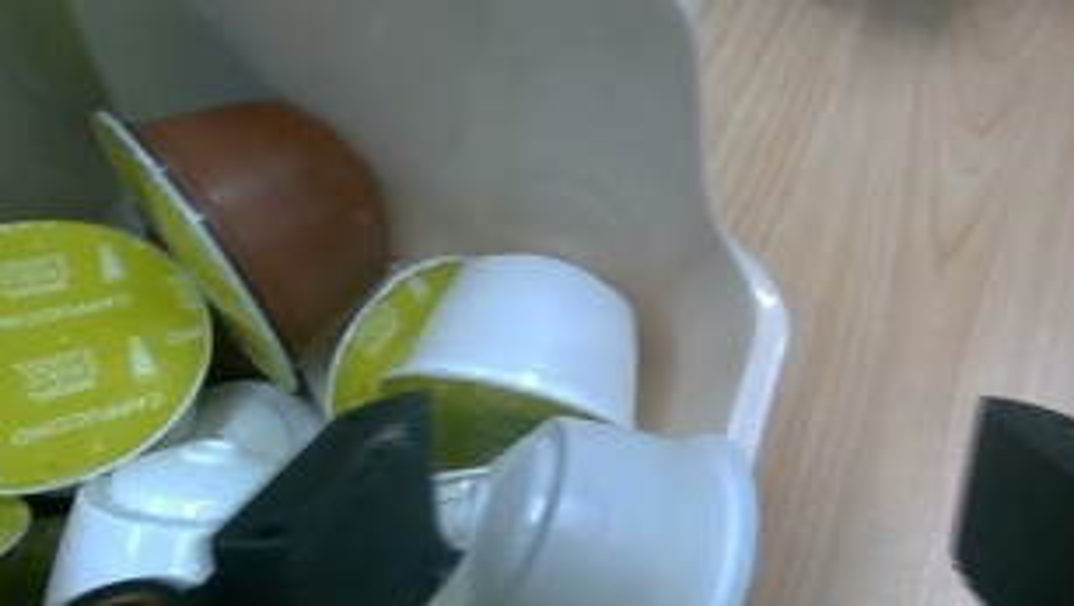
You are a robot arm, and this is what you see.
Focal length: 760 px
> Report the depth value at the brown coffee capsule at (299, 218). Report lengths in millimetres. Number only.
123
